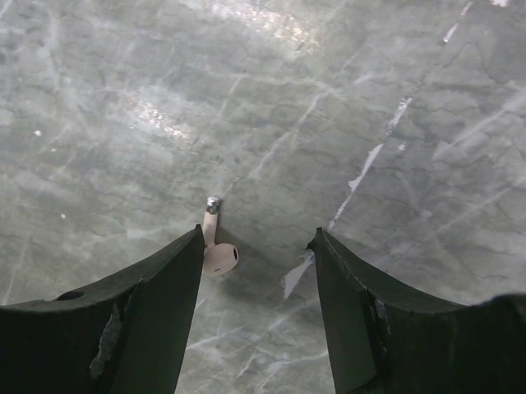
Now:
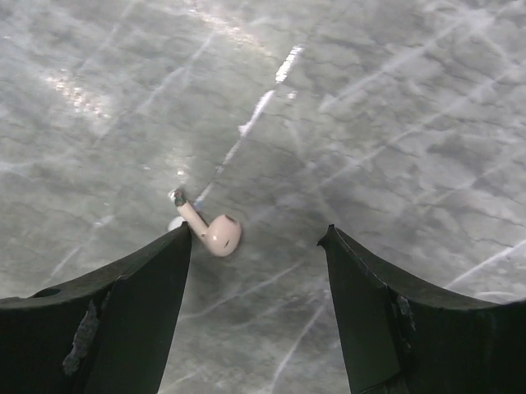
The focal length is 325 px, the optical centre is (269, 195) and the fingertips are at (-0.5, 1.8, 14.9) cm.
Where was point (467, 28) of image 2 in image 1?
out of view
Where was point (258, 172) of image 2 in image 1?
[370, 224]
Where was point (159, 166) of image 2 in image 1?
[273, 224]
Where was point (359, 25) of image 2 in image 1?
[475, 66]
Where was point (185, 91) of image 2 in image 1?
[293, 154]
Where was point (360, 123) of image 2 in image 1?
[479, 167]
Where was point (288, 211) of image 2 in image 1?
[403, 259]
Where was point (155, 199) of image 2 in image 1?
[273, 254]
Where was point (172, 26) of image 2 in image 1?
[276, 95]
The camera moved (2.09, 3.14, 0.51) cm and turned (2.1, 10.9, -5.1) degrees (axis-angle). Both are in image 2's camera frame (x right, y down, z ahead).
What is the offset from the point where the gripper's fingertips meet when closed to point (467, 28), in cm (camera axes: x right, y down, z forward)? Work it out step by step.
Match in image 1: out of view, so can't triangulate
Depth by eye ≈ 13.2 cm
Right of the camera ≈ 8.2 cm
Down from the camera ≈ -6.9 cm
From the fingertips = (right, down, depth) - fingertips = (8.2, -6.9, 13.2) - (-0.5, 1.8, 14.9) = (8.7, -8.7, -1.7) cm
Between the fingers? no
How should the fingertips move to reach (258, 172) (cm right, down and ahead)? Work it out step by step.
Match in image 1: (370, 224)
Lens distortion: small
Corrected for the turn = (370, 224) rotated by (-2.1, -10.9, 5.1) degrees = (302, 241)
Disparity in y = 241 - 172 = 69 px
Pixels from centre = 241 - 195 = 46 px
Depth = (focal length · move down - pixels from centre · move ahead) / disparity = (325 · 3.14 - 46 · 0.51) / 69 = (1020.5 - 23.46) / 69 = 997.04 / 69 = 14.4 cm
Right of the camera = (x - centre x) · depth / focal length = (258 - 269) · 14.4 / 325 = -0.5 cm
Down from the camera = (y - centre y) · depth / focal length = (172 - 195) · 14.4 / 325 = -1.0 cm
From the fingertips = (right, down, depth) - fingertips = (-0.5, -1.0, 14.4) - (-0.5, 1.8, 14.9) = (0.0, -2.8, -0.5) cm
Between the fingers? no
